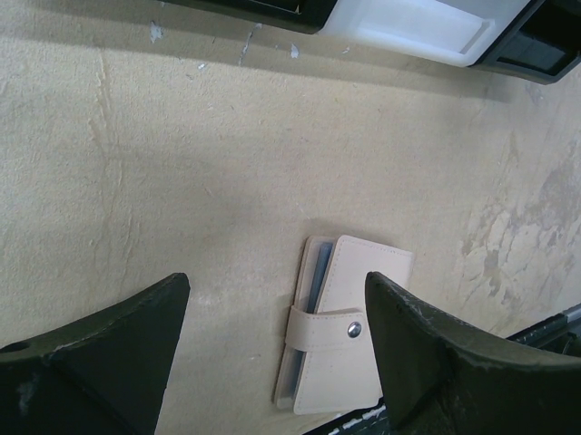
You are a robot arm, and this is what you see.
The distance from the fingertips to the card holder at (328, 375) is nine centimetres.
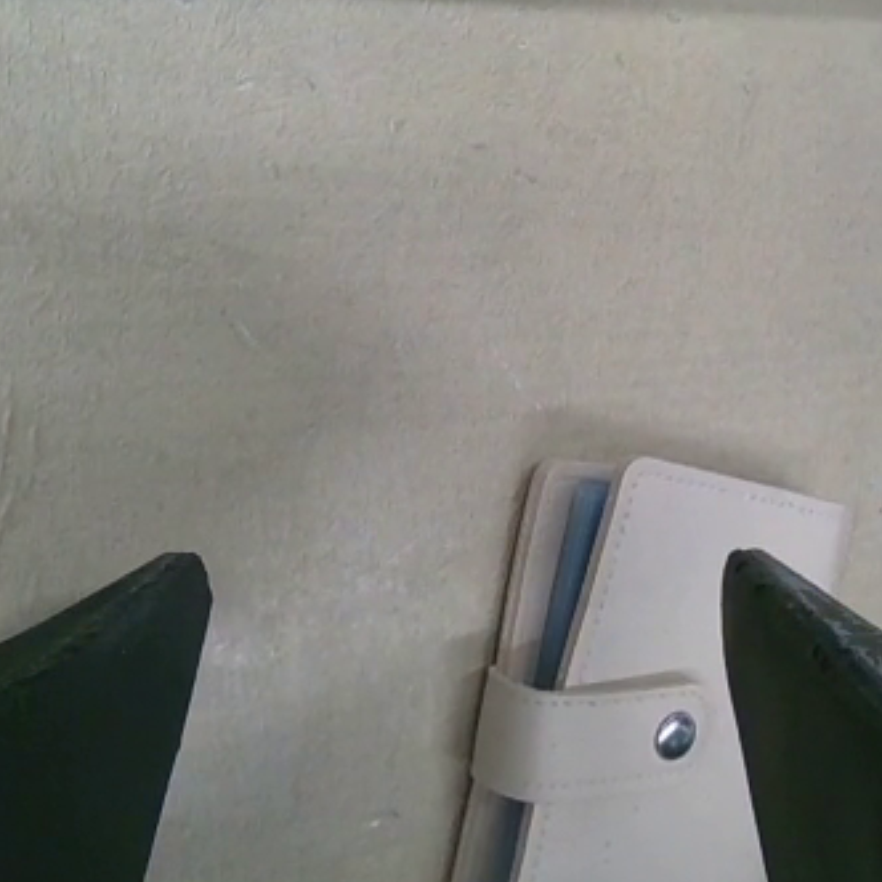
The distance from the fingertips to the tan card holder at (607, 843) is nine centimetres.
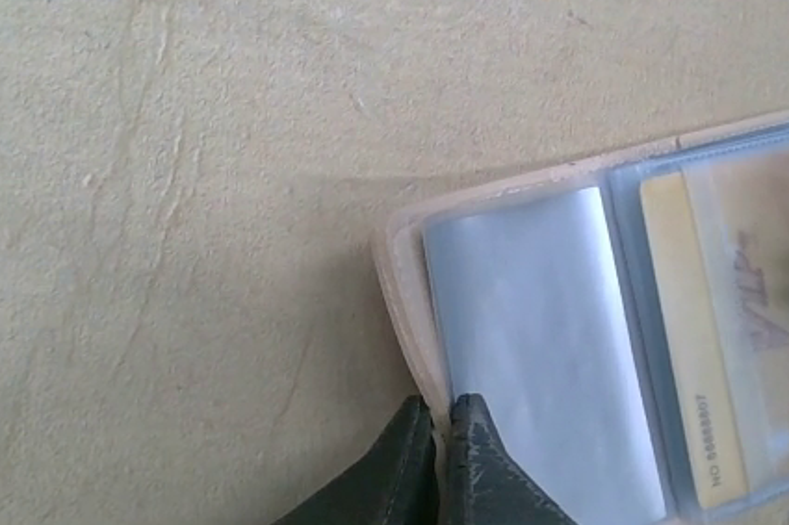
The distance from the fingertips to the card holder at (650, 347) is six centimetres.
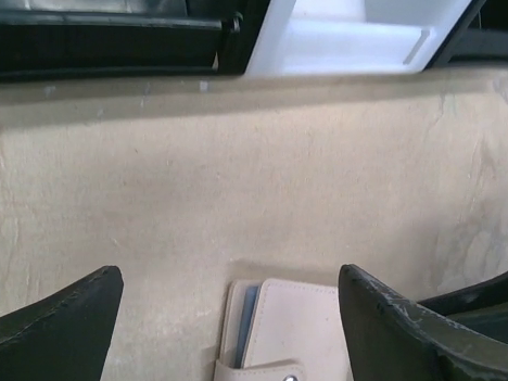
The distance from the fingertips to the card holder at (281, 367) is nine centimetres.
